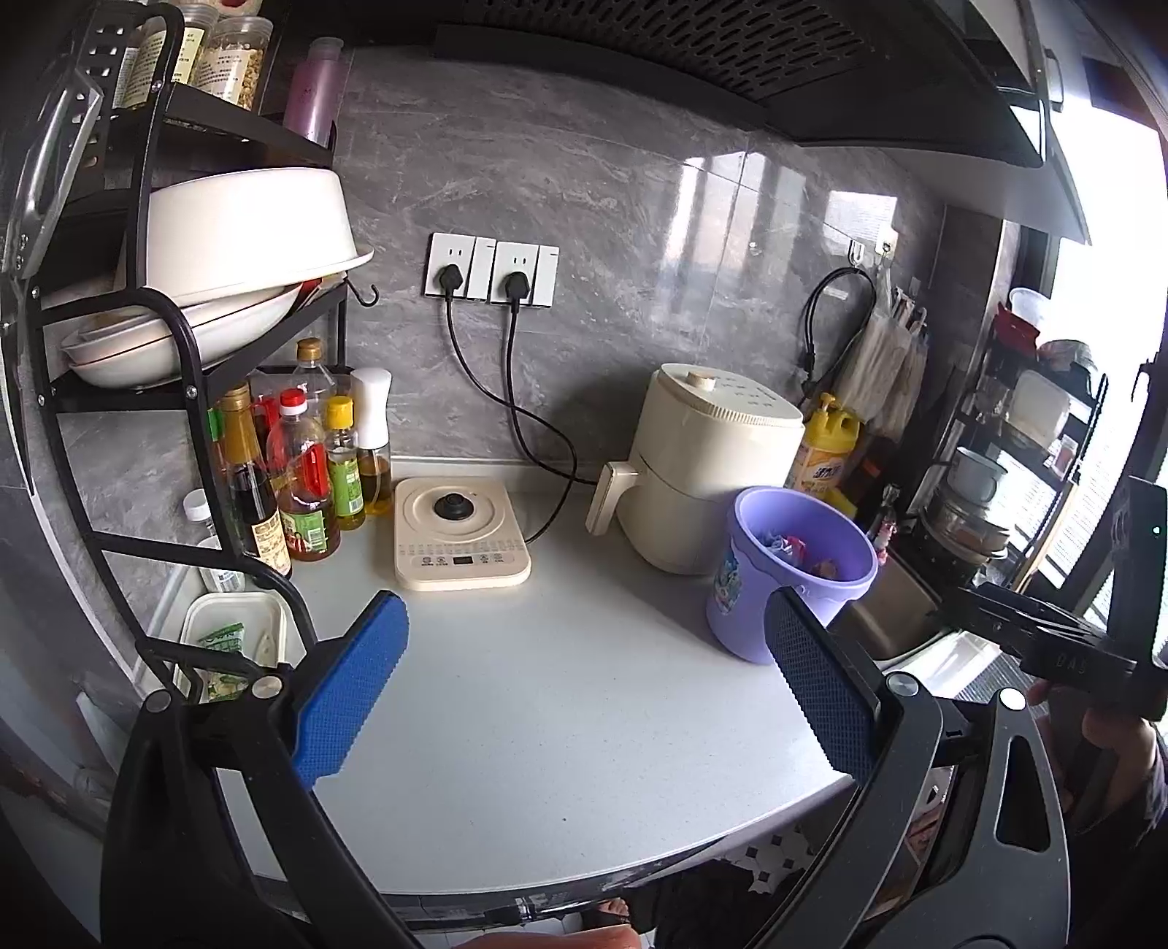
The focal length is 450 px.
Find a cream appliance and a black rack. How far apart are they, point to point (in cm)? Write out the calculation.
Cream appliance: at (456, 528), depth: about 58.0 cm
Black rack: at (282, 146), depth: about 25.3 cm
Difference in the image plane: about 38.1 cm
Depth difference = 58.0 - 25.3 = 32.7 cm
Distance = sqrt(difference in the image plane^2 + depth difference^2) = sqrt(38.1^2 + 32.7^2) = 50.2 cm
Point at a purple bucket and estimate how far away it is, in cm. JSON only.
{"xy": [748, 574], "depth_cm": 45.3}
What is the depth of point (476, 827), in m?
0.277
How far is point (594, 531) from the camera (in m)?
0.631
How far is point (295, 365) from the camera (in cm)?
52.6
